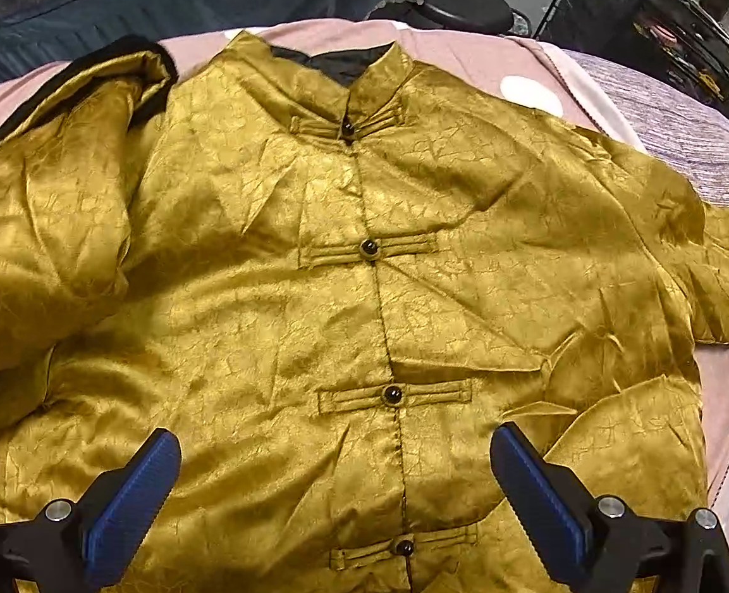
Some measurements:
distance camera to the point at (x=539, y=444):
20.6 cm
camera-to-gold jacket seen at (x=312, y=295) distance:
22.1 cm
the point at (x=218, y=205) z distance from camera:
20.9 cm
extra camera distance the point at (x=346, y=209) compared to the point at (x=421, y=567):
6.2 cm
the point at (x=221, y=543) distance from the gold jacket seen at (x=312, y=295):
14.7 cm
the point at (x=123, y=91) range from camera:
18.1 cm
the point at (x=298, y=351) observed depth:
21.1 cm
